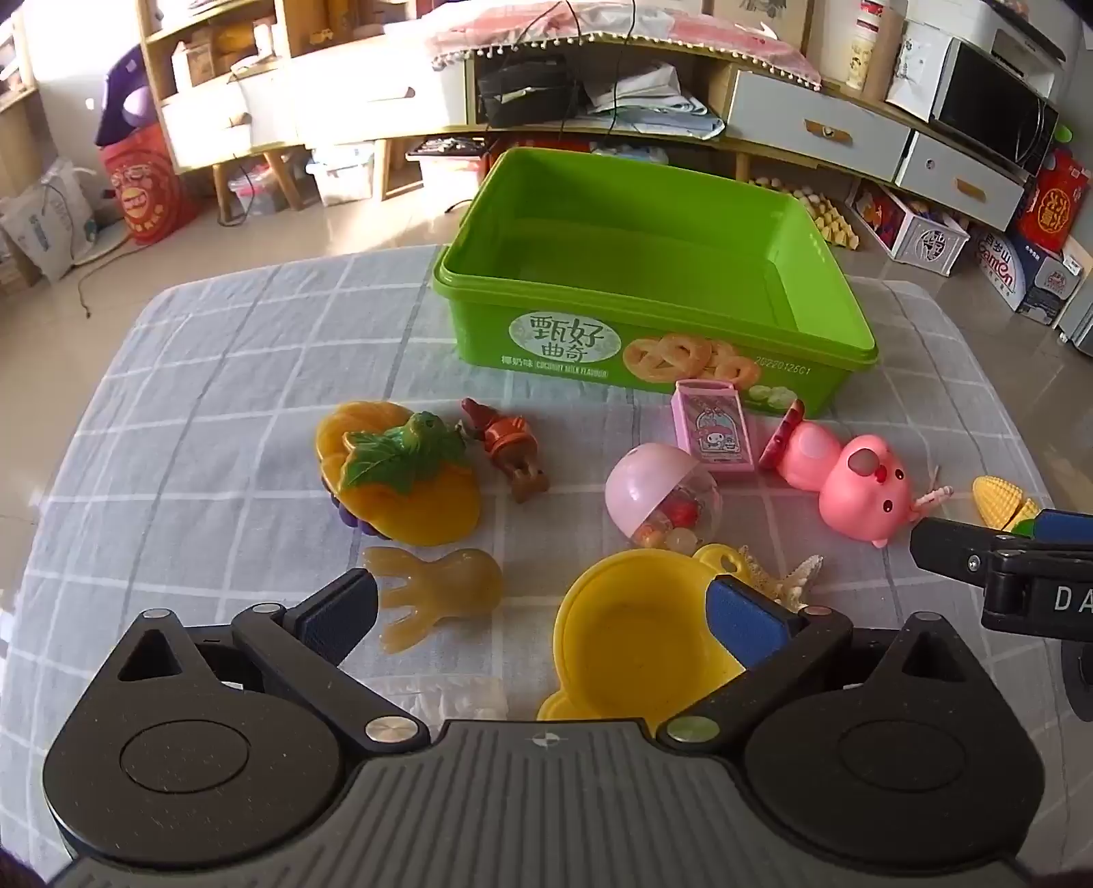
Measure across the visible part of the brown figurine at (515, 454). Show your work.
Real size ~ 5.4 cm
Edges: (480, 404), (542, 492)
Size in the image = sqrt((542 - 480)**2 + (492 - 404)**2) = 108 px
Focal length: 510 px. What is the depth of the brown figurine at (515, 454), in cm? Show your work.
Depth = focal length * real size / size in the image = 510 * 5.4 / 108 = 25.5 cm
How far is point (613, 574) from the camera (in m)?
0.20
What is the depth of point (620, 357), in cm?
28.0
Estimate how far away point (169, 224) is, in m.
1.04
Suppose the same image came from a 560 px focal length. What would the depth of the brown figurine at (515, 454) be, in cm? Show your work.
Depth = focal length * real size / size in the image = 560 * 5.4 / 108 = 28.0 cm
